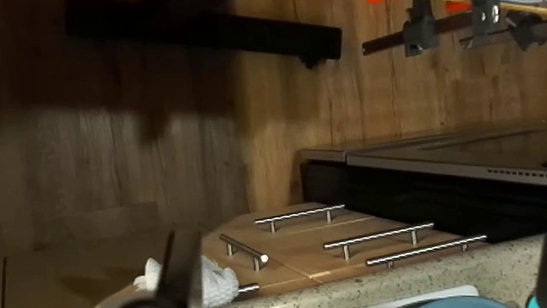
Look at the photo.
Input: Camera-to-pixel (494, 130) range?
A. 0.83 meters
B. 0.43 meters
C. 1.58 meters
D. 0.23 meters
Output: C. 1.58 meters
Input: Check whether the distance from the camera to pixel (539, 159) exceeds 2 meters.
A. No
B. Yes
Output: A. No
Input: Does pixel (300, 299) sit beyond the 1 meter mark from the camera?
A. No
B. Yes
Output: A. No
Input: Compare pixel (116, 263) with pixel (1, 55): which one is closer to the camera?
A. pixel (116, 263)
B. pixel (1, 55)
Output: A. pixel (116, 263)
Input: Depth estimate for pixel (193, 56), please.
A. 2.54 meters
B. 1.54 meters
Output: B. 1.54 meters
